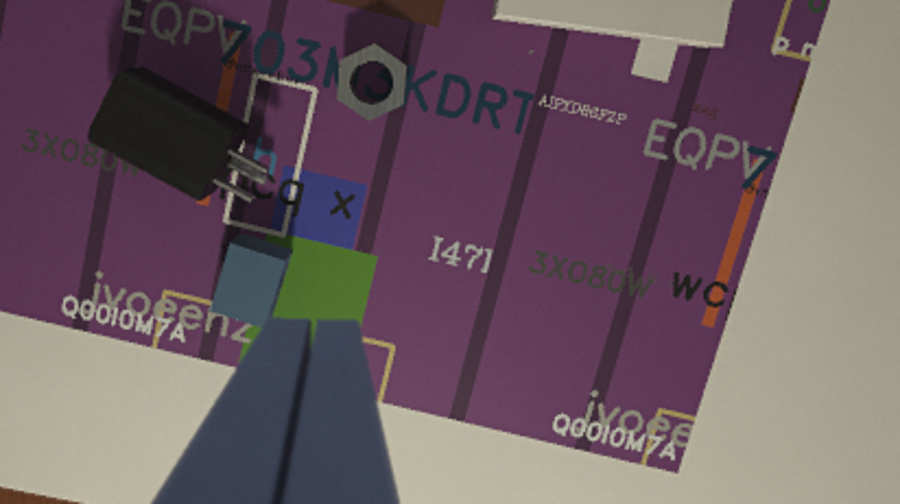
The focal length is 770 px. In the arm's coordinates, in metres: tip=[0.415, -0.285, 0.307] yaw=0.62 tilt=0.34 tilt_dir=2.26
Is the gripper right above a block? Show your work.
Block: at (250, 280)
Spot straight below the gripper: (389, 153)
Error right in the picture ≈ -0.053 m
Error up in the picture ≈ -0.050 m
Picture right, in the arm's axes = (cos(yaw), sin(yaw)) = (cos(0.62), sin(0.62)) = (0.814, 0.581)
Picture up, in the arm's axes = (-sin(yaw), cos(yaw)) = (-0.581, 0.814)
Move = error right × picture right + error up × picture up = -0.053 × (0.814, 0.581) + (-0.050) × (-0.581, 0.814) = (-0.014, -0.071) m
New position = tip + move = (0.415, -0.285) + (-0.014, -0.071) = (0.401, -0.356) m
Length of the move = √((-0.014)² + (-0.071)²) = 0.072 m
Lined up (within 0.02 m)? 0.072 ≥ 0.02, so no
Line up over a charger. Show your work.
Charger: at (173, 136)
Spot straight below the gripper: (389, 153)
Error right in the picture ≈ -0.078 m
Error up in the picture ≈ 0.008 m
Picture right, in the arm's axes = (cos(yaw), sin(yaw)) = (cos(0.62), sin(0.62)) = (0.814, 0.581)
Picture up, in the arm's axes = (-sin(yaw), cos(yaw)) = (-0.581, 0.814)
Move = error right × picture right + error up × picture up = -0.078 × (0.814, 0.581) + 0.008 × (-0.581, 0.814) = (-0.068, -0.039) m
New position = tip + move = (0.415, -0.285) + (-0.068, -0.039) = (0.347, -0.324) m
Length of the move = √((-0.068)² + (-0.039)²) = 0.078 m
Lined up before the move (within 0.02 m)? 0.078 ≥ 0.02, so no
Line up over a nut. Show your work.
Nut: at (348, 81)
Spot straight below the gripper: (389, 153)
Error right in the picture ≈ -0.015 m
Error up in the picture ≈ 0.028 m
Picture right, in the arm's axes = (cos(yaw), sin(yaw)) = (cos(0.62), sin(0.62)) = (0.814, 0.581)
Picture up, in the arm's axes = (-sin(yaw), cos(yaw)) = (-0.581, 0.814)
Move = error right × picture right + error up × picture up = -0.015 × (0.814, 0.581) + 0.028 × (-0.581, 0.814) = (-0.028, 0.014) m
New position = tip + move = (0.415, -0.285) + (-0.028, 0.014) = (0.387, -0.271) m
Length of the move = √((-0.028)² + 0.014²) = 0.031 m
Lined up before the move (within 0.02 m)? 0.031 ≥ 0.02, so no
